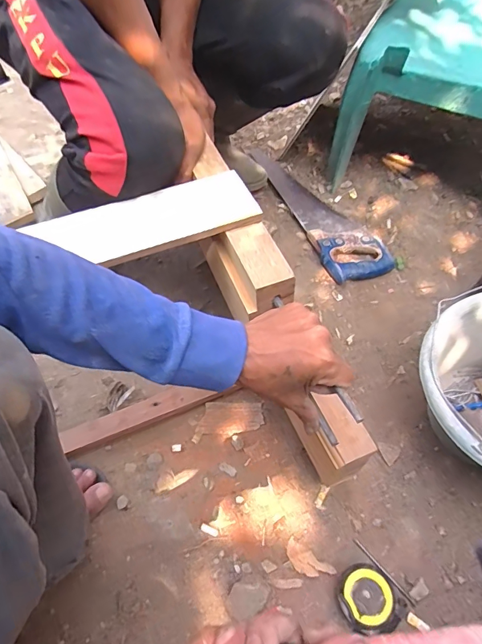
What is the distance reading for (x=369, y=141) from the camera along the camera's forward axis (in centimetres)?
98.9

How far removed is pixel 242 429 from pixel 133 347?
349 mm

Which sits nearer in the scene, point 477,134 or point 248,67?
point 248,67

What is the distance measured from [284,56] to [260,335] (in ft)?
1.407

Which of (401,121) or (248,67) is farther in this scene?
(401,121)

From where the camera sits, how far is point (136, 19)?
46.6 cm

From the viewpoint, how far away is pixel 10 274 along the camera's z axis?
289 mm

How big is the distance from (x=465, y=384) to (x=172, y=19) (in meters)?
0.705

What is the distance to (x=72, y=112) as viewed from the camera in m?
0.453

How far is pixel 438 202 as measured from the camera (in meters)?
0.878

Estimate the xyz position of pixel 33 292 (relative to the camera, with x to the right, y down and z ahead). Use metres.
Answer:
(-0.152, -0.022, 0.300)

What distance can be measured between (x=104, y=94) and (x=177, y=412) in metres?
0.450

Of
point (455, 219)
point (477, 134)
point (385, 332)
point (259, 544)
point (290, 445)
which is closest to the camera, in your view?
point (259, 544)

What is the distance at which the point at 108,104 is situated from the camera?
436 mm

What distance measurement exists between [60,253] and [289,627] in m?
0.316

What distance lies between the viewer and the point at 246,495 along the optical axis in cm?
60.4

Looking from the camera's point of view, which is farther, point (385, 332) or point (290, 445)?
point (385, 332)

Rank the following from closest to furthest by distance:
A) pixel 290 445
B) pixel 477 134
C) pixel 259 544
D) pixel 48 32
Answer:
pixel 48 32
pixel 259 544
pixel 290 445
pixel 477 134

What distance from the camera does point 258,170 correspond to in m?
0.897

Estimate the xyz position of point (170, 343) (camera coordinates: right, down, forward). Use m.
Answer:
(-0.063, 0.019, 0.362)

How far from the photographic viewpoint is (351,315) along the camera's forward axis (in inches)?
29.64

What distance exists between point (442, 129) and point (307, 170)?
0.353 metres

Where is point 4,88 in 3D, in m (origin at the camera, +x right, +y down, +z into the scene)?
(-0.690, -0.680, 1.193)
